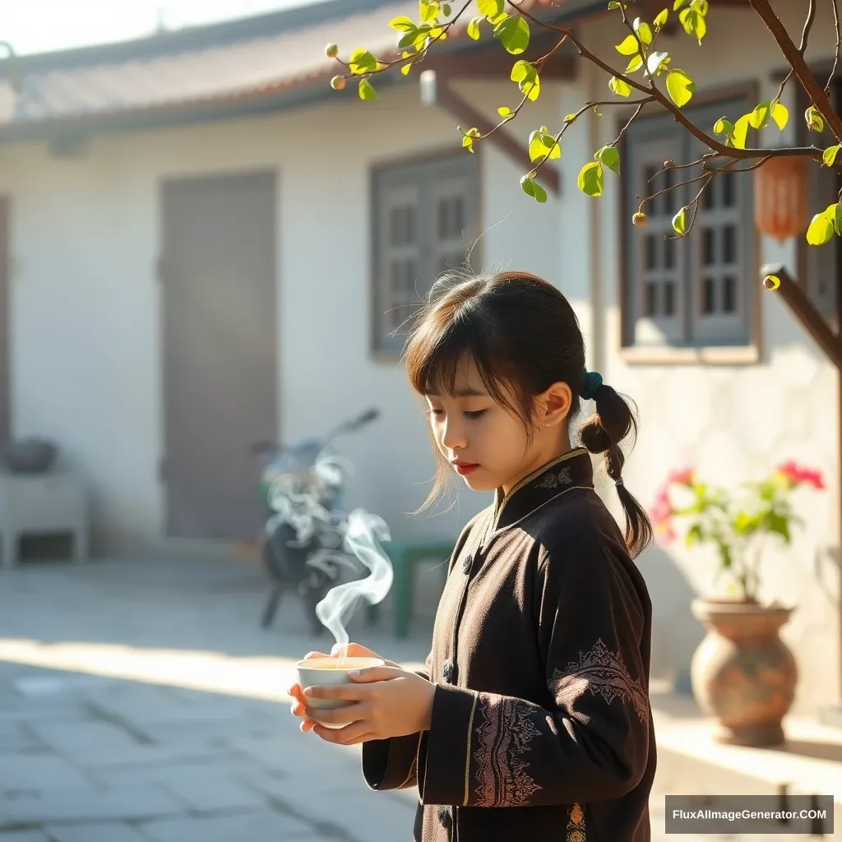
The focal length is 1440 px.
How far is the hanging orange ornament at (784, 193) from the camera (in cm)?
491.0
